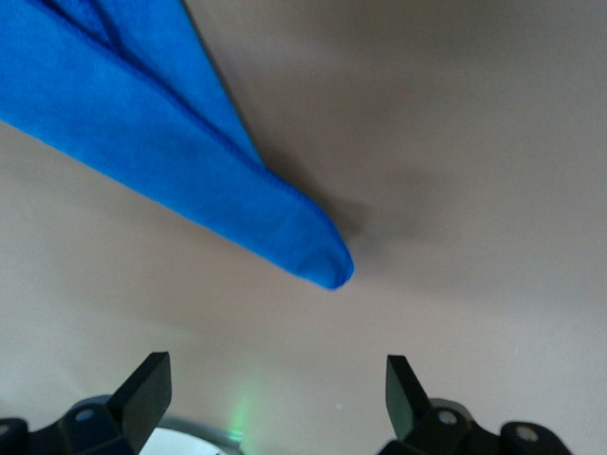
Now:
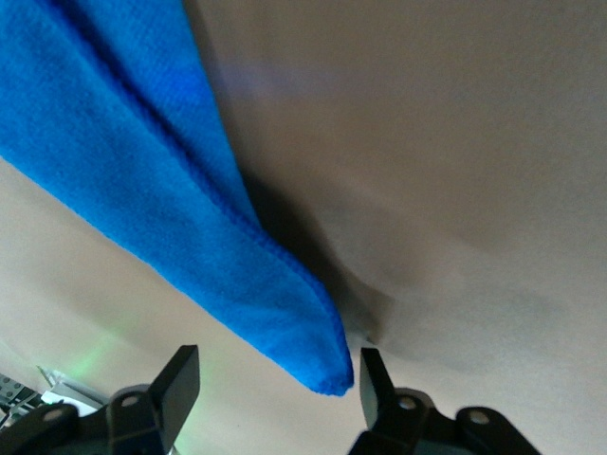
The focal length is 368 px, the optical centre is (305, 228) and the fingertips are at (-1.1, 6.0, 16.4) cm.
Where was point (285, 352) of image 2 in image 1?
[307, 267]
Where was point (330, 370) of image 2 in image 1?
[338, 265]
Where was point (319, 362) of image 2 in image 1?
[330, 264]
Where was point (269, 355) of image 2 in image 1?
[298, 273]
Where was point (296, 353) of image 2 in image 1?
[314, 265]
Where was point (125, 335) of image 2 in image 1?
[188, 325]
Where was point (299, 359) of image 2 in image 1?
[317, 269]
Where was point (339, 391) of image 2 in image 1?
[347, 277]
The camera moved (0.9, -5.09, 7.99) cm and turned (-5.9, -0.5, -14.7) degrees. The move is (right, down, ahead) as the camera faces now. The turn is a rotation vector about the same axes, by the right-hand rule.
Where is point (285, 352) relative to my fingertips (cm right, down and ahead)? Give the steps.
Same point in image 1: (307, 267)
Lens distortion: small
Corrected for the turn = (307, 267) rotated by (5.9, 0.5, 14.7) degrees = (305, 229)
Disparity in y = 229 - 352 = -123 px
Pixels from centre = 229 - 228 = 1 px
Depth = (focal length × move down - pixels from centre × move ahead) / disparity = (368 × (-5.09) - 1 × 7.99) / (-123) = (-1873.12 - 7.99) / (-123) = -1881.11 / (-123) = 15.3 cm
Right of the camera = (x - centre x) × depth / focal length = (285 - 305) × 15.3 / 368 = -0.8 cm
Down from the camera = (y - centre y) × depth / focal length = (352 - 228) × 15.3 / 368 = 5.2 cm
From the fingertips = (right, down, depth) - fingertips = (-0.8, 5.2, 15.3) - (-1.1, 6.0, 16.4) = (0.3, -0.8, -1.1) cm
Would closing now pinch that exact spot? yes
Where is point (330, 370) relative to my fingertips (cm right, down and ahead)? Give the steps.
Same point in image 1: (338, 265)
Lens distortion: small
Corrected for the turn = (338, 265) rotated by (5.9, 0.5, 14.7) degrees = (335, 235)
Disparity in y = 235 - 370 = -135 px
Pixels from centre = 235 - 228 = 7 px
Depth = (focal length × move down - pixels from centre × move ahead) / disparity = (368 × (-5.09) - 7 × 7.99) / (-135) = (-1873.12 - 55.93) / (-135) = -1929.05 / (-135) = 14.3 cm
Right of the camera = (x - centre x) × depth / focal length = (330 - 305) × 14.3 / 368 = 1.0 cm
Down from the camera = (y - centre y) × depth / focal length = (370 - 228) × 14.3 / 368 = 5.5 cm
From the fingertips = (right, down, depth) - fingertips = (1.0, 5.5, 14.3) - (-1.1, 6.0, 16.4) = (2.1, -0.5, -2.1) cm
Would closing now pinch that exact spot? maybe
